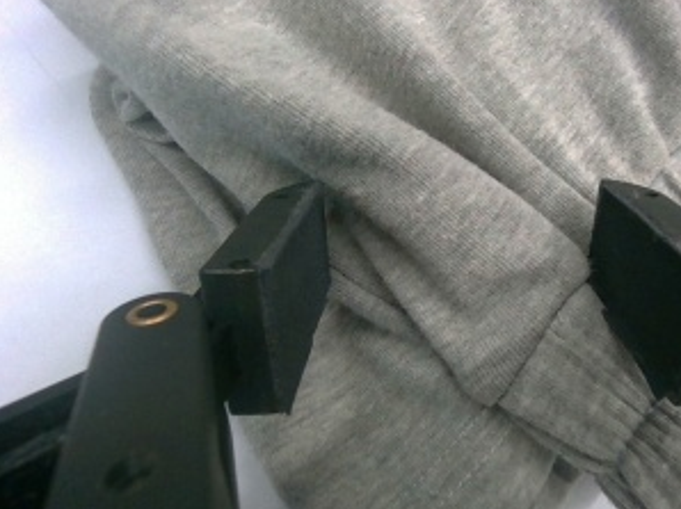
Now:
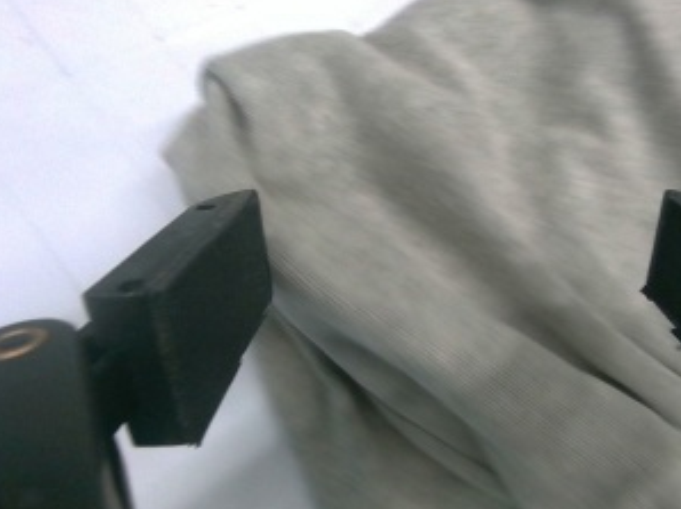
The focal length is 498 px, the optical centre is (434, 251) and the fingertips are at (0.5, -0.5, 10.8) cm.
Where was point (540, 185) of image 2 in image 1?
[453, 17]
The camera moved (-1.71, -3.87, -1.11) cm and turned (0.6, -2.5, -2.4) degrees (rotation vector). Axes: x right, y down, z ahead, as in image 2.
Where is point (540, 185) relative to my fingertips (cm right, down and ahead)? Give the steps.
In image 1: (453, 17)
Lens distortion: small
With the camera's turn undone = (453, 17) rotated by (-0.6, 2.5, 2.4) degrees = (484, 24)
Disparity in y = 24 - 185 = -161 px
Pixels from centre = 24 - 251 = -227 px
Depth = (focal length * move down - pixels from centre * move ahead) / disparity = (498 * (-3.87) - (-227) * (-1.11)) / (-161) = (-1927.26 - 251.97) / (-161) = -2179.23 / (-161) = 13.5 cm
Right of the camera = (x - centre x) * depth / focal length = (540 - 434) * 13.5 / 498 = 2.9 cm
Down from the camera = (y - centre y) * depth / focal length = (185 - 251) * 13.5 / 498 = -1.8 cm
Offset = (right, down, depth) - fingertips = (2.9, -1.8, 13.5) - (0.5, -0.5, 10.8) = (2.4, -1.3, 2.7) cm
Is that point where the fingertips would close? no
